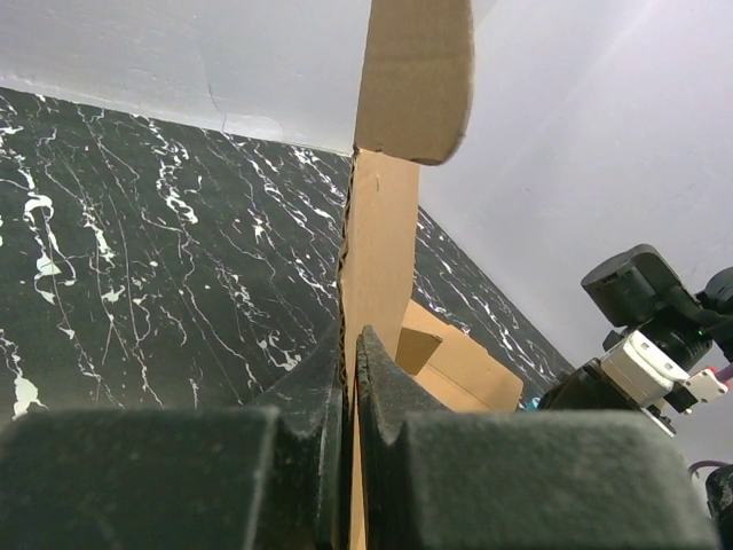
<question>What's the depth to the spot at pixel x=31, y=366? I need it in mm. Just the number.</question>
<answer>271</answer>
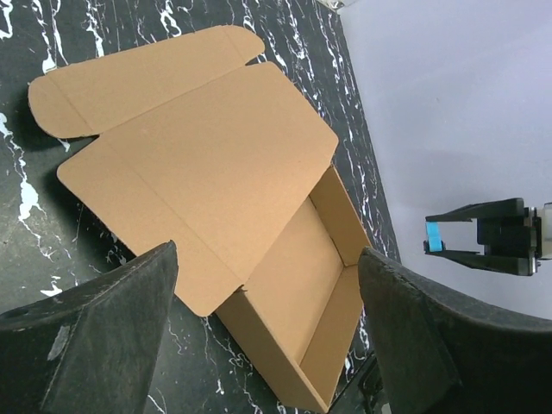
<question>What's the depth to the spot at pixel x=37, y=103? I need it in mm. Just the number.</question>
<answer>241</answer>
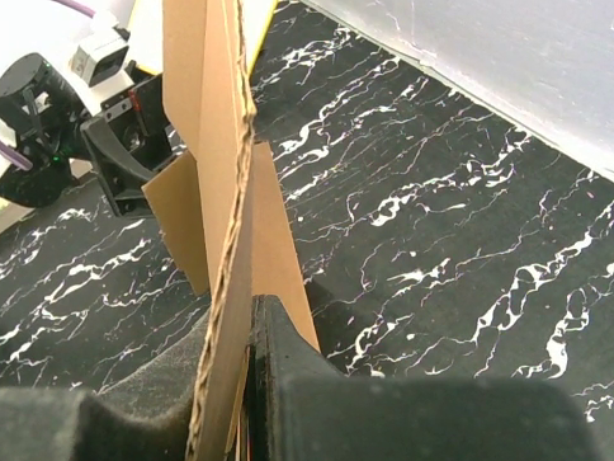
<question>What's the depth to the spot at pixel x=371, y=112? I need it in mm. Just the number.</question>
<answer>651</answer>
